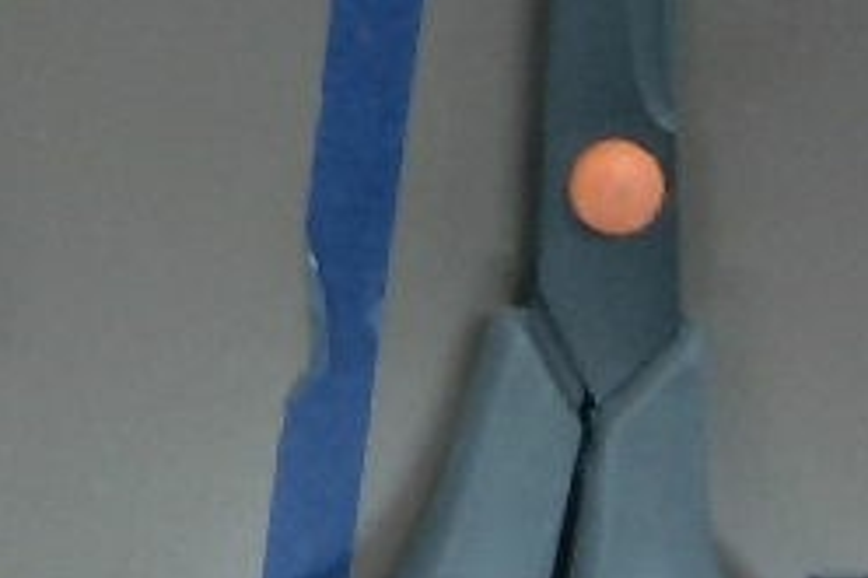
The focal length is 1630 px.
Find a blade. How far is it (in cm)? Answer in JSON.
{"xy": [607, 296], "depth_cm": 17.8}
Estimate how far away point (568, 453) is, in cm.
17.9
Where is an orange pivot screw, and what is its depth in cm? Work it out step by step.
Position in the image: (614, 183)
Edge pixels: (581, 153), (651, 222)
Size in the image = √((651 − 581)² + (222 − 153)²) = 98 px
Actual size ≈ 1.1 cm
Depth = focal length × actual size / size in the image = 1630 × 1.1 / 98 = 18.3 cm
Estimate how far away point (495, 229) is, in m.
0.181
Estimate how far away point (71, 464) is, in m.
0.184
